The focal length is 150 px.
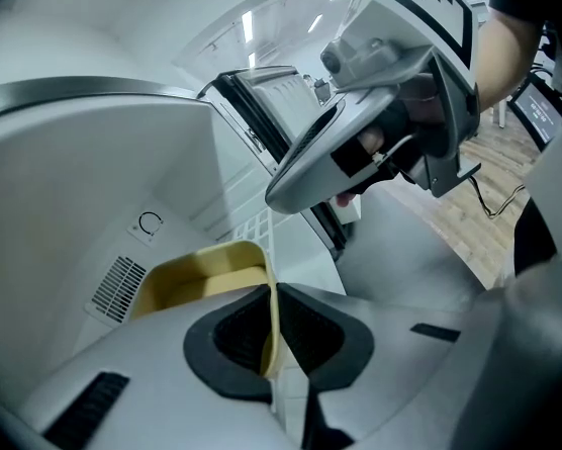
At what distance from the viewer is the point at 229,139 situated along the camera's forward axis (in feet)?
0.678

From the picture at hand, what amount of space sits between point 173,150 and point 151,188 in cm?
10.6

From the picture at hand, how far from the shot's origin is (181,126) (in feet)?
0.442

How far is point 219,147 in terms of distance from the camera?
0.689ft

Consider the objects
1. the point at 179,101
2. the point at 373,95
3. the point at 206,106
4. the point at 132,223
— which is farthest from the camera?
the point at 132,223

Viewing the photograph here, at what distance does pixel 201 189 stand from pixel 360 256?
41.3 centimetres

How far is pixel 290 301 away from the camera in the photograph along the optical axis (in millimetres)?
98

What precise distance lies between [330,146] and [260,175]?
19.2 centimetres

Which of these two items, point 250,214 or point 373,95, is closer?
point 373,95

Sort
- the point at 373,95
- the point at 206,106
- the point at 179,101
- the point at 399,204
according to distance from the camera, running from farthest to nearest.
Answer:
the point at 399,204, the point at 206,106, the point at 179,101, the point at 373,95

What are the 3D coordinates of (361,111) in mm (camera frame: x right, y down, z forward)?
(43, -57, 62)

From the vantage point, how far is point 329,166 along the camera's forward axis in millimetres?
82

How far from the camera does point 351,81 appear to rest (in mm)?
78

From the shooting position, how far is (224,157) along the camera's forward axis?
8.72 inches

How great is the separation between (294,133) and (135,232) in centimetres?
32.7

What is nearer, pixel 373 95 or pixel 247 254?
pixel 373 95

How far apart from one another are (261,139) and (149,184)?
204mm

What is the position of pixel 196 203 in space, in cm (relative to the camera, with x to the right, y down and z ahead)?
(-16.4, -4.0, 26.8)

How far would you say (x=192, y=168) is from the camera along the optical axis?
8.78 inches

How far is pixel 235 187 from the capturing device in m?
0.257

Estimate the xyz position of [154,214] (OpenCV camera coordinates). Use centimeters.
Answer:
(-23.9, -1.5, 23.3)

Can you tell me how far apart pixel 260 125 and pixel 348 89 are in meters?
0.162
